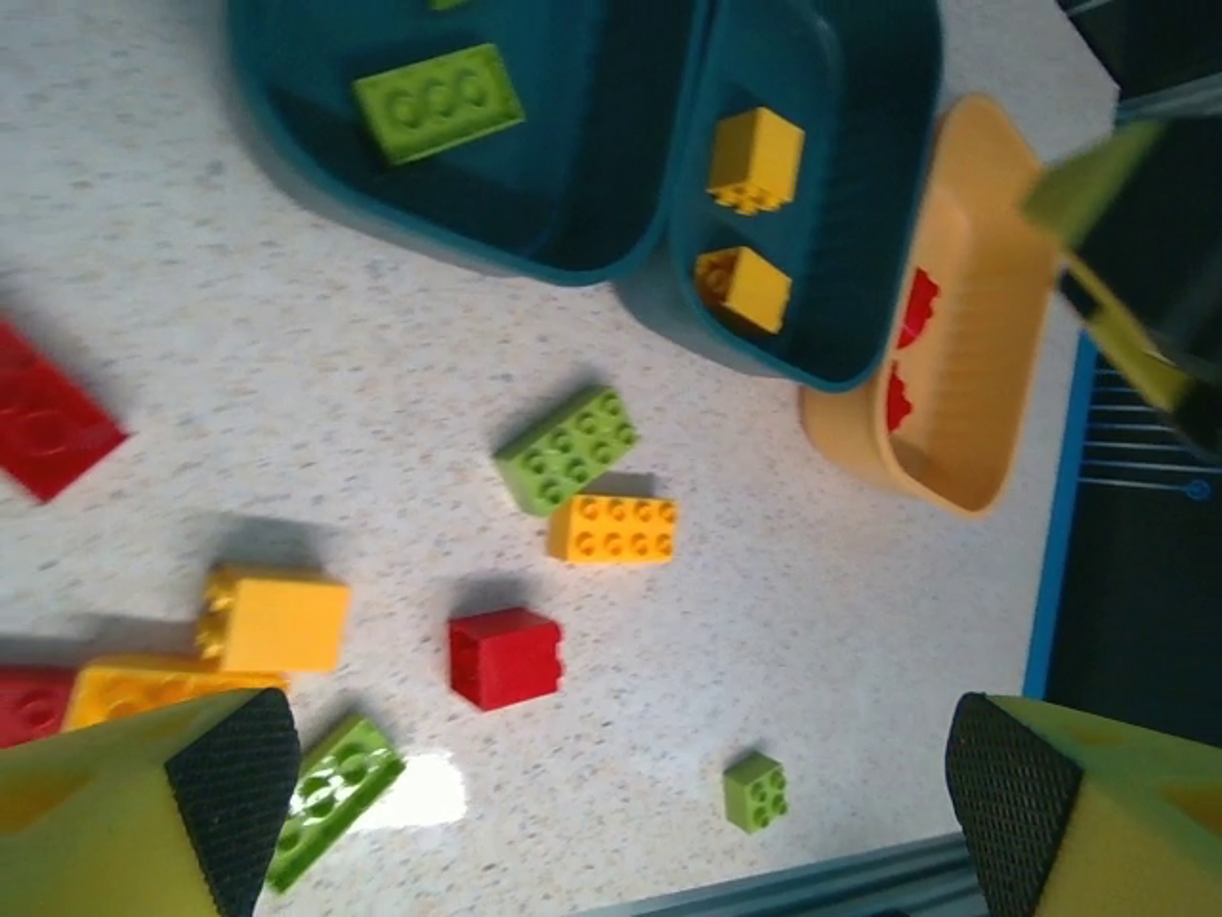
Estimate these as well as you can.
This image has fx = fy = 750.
(1) Distance of the red brick from the lens?
A. 307 mm
B. 83 mm
C. 199 mm
D. 129 mm
Solution: A
(2) In the real world, how wide is the red brick?
A. 34 mm
B. 49 mm
Solution: B
